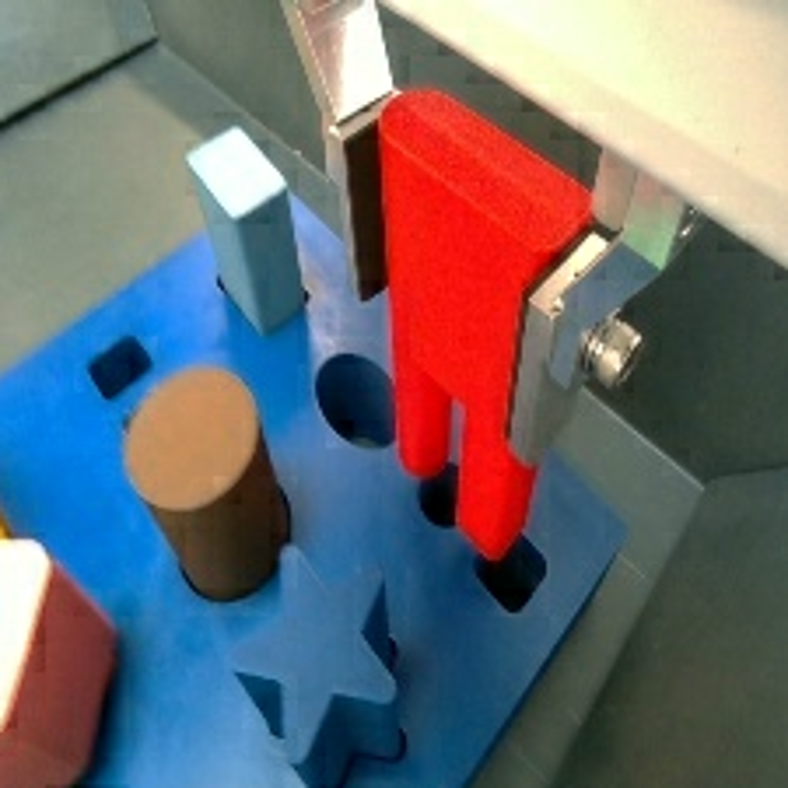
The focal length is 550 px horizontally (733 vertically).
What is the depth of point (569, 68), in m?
0.074
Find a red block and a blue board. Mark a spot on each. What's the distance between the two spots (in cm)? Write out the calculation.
Red block: pixel (474, 215), depth ≈ 11.3 cm
Blue board: pixel (183, 747), depth ≈ 17.6 cm
Difference in the image plane ≈ 14.1 cm
Depth difference = 17.6 − 11.3 = 6.3 cm
Straight-line distance = √(difference in the image plane² + depth difference²) = √(14.1² + 6.3²) = 15.4 cm
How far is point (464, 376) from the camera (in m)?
0.143
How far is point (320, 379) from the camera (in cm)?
24.5
